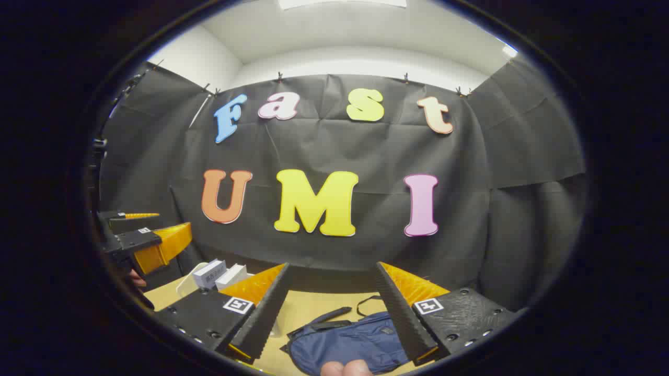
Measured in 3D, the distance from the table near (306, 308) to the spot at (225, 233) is 58.3 cm.
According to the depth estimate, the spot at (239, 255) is 74.9 cm from the camera.
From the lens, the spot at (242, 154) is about 81.4 cm away.
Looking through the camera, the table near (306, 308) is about 61.9 cm away.
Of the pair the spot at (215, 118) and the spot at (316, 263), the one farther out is the spot at (215, 118).
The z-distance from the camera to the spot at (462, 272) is 63.4 cm.
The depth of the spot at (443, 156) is 68.3 cm.
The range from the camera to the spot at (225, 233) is 77.5 cm.
